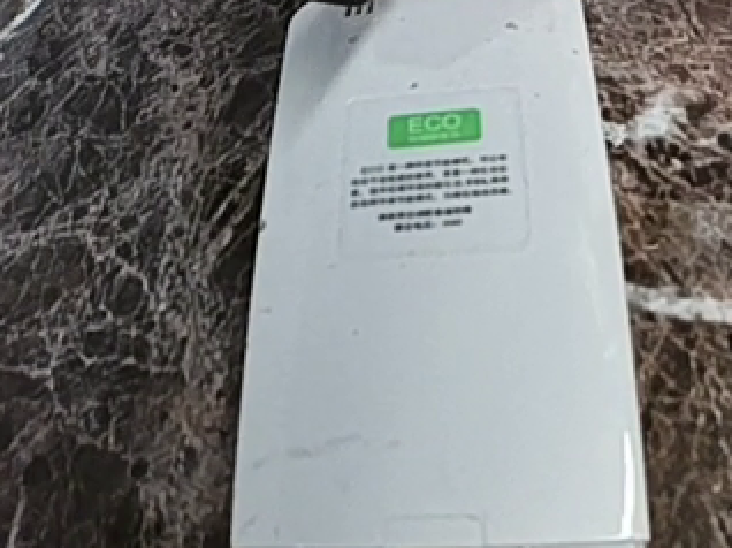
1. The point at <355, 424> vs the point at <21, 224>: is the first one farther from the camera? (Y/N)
N.
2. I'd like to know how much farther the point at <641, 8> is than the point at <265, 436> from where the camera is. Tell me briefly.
By about 48 millimetres.
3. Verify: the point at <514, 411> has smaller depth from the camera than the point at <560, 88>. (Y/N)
Y.
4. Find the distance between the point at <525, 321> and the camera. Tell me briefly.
Looks like 105 millimetres.
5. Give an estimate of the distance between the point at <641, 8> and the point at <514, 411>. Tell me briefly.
approx 99 millimetres
